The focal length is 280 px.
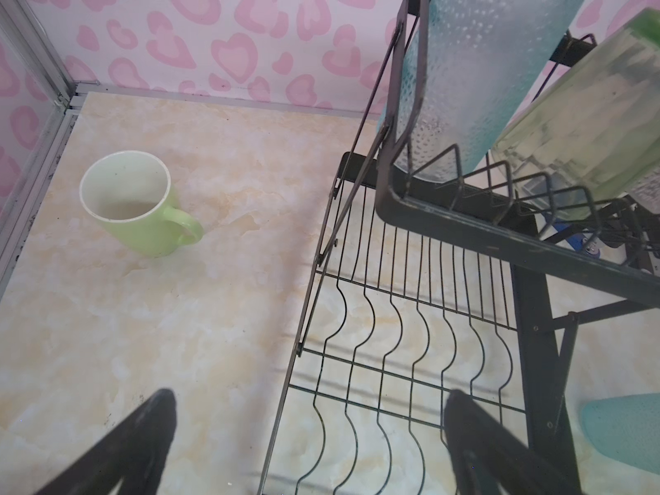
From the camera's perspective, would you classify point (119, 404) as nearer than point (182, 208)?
Yes

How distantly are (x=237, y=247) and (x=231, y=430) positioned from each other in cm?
19.9

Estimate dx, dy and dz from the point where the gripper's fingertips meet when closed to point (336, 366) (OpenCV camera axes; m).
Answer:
(0.015, 0.082, 0.239)

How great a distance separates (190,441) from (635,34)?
43.2cm

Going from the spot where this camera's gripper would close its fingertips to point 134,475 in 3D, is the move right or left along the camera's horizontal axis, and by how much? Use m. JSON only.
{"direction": "left", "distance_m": 0.046}

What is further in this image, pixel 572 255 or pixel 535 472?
pixel 572 255

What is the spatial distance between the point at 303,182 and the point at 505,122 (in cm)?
30.0

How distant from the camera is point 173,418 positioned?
0.299 feet

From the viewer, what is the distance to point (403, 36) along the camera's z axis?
19.1 cm

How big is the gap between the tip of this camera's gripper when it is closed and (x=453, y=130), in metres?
0.159

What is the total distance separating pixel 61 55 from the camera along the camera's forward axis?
15.98 inches

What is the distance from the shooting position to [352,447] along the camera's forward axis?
0.302 meters

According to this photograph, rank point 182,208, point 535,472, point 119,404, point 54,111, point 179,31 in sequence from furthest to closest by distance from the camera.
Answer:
point 54,111 > point 179,31 > point 182,208 > point 119,404 > point 535,472

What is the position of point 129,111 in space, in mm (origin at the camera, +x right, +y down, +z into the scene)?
(-323, -204, 417)

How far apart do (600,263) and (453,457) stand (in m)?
0.114

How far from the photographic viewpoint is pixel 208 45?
421 mm

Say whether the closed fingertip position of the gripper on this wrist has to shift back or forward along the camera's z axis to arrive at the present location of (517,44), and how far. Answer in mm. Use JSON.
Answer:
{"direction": "forward", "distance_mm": 42}

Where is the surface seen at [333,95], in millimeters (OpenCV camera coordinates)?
(4, -265, 517)

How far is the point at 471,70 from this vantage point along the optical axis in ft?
0.478

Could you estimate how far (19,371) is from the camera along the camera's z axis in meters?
0.259

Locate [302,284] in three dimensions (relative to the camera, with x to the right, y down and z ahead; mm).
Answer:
(-38, 46, 365)

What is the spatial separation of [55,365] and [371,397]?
13.61 inches

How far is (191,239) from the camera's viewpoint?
318 mm

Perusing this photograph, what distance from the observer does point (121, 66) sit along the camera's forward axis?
0.429 metres

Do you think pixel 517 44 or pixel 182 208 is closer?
pixel 517 44

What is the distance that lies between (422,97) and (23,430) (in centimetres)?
42.3

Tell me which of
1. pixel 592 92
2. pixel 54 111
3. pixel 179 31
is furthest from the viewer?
pixel 54 111
